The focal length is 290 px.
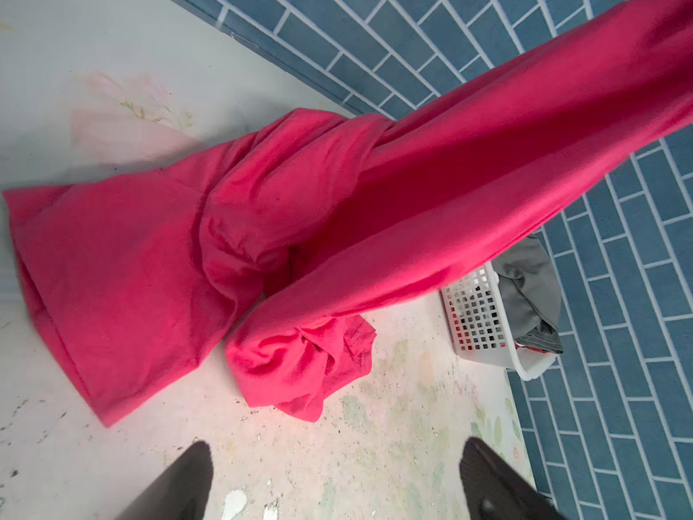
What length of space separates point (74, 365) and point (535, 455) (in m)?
0.861

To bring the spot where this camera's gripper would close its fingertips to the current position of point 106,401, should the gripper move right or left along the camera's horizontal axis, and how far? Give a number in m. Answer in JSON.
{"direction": "left", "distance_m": 0.157}

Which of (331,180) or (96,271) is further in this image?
(331,180)

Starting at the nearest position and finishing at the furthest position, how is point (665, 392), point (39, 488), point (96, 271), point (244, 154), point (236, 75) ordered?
point (39, 488)
point (96, 271)
point (244, 154)
point (236, 75)
point (665, 392)

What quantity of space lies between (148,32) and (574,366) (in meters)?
0.873

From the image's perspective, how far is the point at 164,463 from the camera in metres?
0.193

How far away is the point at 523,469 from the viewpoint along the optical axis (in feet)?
1.917

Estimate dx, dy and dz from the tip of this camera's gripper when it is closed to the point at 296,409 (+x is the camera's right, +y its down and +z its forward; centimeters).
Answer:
(-4.2, 7.2, 17.0)

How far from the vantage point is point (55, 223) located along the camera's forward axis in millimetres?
190

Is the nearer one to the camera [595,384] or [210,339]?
[210,339]

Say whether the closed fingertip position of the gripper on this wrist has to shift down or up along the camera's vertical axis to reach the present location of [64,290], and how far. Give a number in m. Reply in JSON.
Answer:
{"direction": "up", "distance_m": 0.040}

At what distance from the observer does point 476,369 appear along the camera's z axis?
22.07 inches

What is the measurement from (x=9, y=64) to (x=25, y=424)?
0.232 meters

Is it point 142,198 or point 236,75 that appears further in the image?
point 236,75

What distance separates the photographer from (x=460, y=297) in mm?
497

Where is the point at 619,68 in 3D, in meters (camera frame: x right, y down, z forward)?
(0.129, -0.084, 0.151)

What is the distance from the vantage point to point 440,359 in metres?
0.479

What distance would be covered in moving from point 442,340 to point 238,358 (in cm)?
37.4

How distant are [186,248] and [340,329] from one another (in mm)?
162

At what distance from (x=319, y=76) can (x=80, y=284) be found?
430 mm

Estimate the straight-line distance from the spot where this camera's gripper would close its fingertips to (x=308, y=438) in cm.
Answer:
21.8

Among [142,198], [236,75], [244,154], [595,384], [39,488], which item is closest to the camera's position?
[39,488]

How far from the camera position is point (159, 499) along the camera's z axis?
63 millimetres

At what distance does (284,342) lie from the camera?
0.790 ft

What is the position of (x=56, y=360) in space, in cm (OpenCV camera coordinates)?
(-18.5, 5.9, 17.3)

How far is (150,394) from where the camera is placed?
0.196 m

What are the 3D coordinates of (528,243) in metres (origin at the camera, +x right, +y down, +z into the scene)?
(0.330, -0.024, 0.547)
